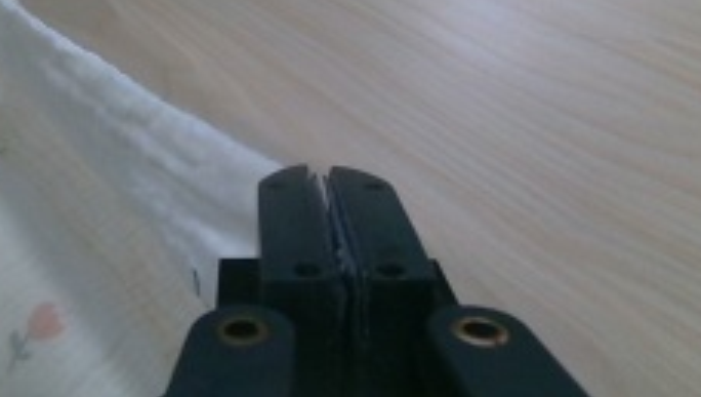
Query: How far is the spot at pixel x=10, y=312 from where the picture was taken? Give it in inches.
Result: 10 in.
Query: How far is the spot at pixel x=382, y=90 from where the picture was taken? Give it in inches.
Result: 12 in.
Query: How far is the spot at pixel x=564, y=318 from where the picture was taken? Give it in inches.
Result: 9 in.
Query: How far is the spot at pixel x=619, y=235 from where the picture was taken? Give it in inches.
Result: 10 in.
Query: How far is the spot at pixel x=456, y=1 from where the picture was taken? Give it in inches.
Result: 14 in.
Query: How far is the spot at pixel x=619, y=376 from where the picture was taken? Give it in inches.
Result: 9 in.
